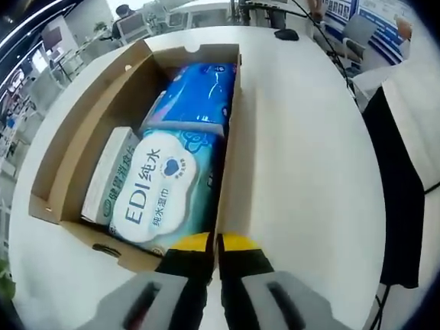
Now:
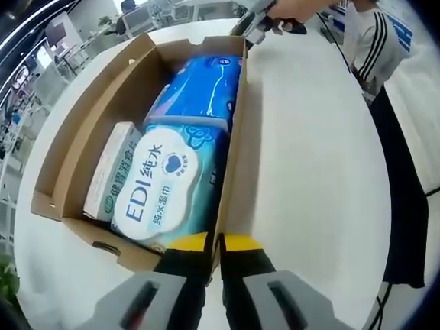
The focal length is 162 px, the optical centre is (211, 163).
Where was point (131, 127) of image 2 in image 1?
[128, 132]
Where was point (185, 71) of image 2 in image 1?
[181, 78]
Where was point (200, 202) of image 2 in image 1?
[198, 203]
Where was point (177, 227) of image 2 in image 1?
[177, 228]
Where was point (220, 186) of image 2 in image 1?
[218, 188]
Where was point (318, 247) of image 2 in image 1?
[315, 246]
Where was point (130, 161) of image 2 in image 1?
[128, 165]
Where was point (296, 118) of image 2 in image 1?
[289, 123]
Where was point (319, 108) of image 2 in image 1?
[311, 112]
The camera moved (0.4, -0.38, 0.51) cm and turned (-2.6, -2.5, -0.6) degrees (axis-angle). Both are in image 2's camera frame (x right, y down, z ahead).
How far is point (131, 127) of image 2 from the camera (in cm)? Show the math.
Match in image 1: (128, 132)
Lens distortion: too large to triangulate
Depth by eye ~ 16.6 cm
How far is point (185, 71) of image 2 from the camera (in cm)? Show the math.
Match in image 1: (181, 78)
Lens distortion: too large to triangulate
Depth by eye ~ 20.0 cm
